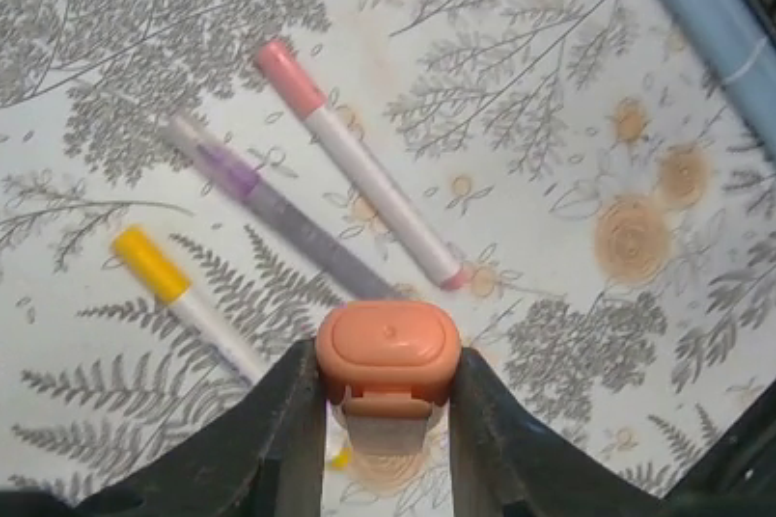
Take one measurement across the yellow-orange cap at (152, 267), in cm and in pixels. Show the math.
True span ≈ 3.1 cm
Edge pixels: (120, 234), (180, 296)
Span in the image = sqrt((180 - 120)^2 + (296 - 234)^2) = 86 px
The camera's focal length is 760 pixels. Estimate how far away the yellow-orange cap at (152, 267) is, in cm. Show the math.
Depth = focal length * true span / span in the image = 760 * 3.1 / 86 = 27.4 cm
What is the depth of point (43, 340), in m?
0.270
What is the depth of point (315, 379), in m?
0.125
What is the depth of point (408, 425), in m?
0.129
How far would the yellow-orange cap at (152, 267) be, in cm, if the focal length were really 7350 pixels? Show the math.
Depth = focal length * true span / span in the image = 7350 * 3.1 / 86 = 264.9 cm
